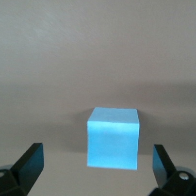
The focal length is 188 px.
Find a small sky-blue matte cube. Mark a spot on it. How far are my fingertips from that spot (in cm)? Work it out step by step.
Where the fingertips would meet: pixel (99, 148), depth ≈ 16.4 cm
Small sky-blue matte cube: pixel (113, 138), depth ≈ 21.5 cm
Ahead = object depth − fingertip depth = 21.5 − 16.4 = 5.1 cm
Right of the fingertips ≈ 1.2 cm
Down from the fingertips ≈ 0.7 cm
Straight-line distance = √(ahead² + right² + down²) = √(5.1² + 1.2² + 0.7²) = 5.3 cm
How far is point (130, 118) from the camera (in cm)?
23.1
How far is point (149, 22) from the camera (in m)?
0.26
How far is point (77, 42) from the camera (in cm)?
26.7
